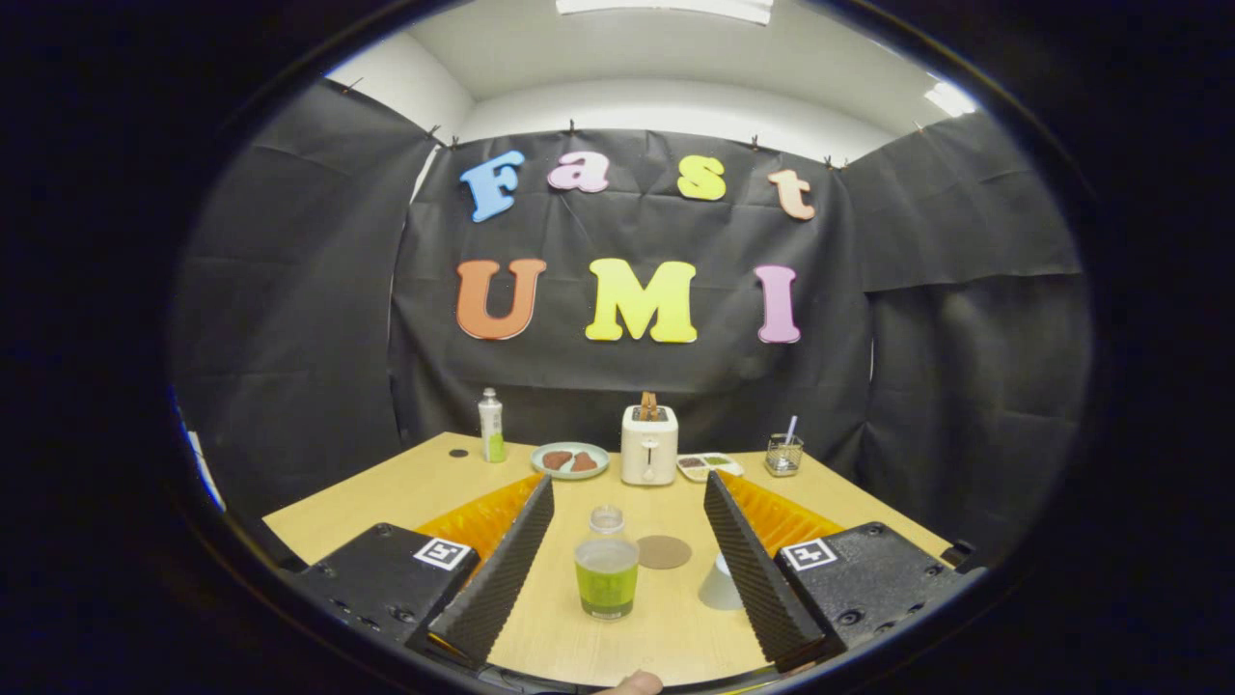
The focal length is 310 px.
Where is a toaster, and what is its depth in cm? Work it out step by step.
Position in the image: (649, 444)
Opposite edges: (621, 445), (677, 445)
Apparent size = 677 - 621 = 56 px
Actual size ≈ 12.0 cm
Depth = focal length * actual size / apparent size = 310 * 12.0 / 56 = 66.4 cm
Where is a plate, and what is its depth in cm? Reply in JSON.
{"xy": [570, 460], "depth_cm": 73.2}
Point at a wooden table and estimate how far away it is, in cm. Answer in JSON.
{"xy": [386, 493], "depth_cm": 39.8}
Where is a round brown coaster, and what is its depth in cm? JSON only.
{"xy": [664, 552], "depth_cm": 37.1}
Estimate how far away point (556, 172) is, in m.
0.96
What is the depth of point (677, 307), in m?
0.95
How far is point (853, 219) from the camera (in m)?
0.90
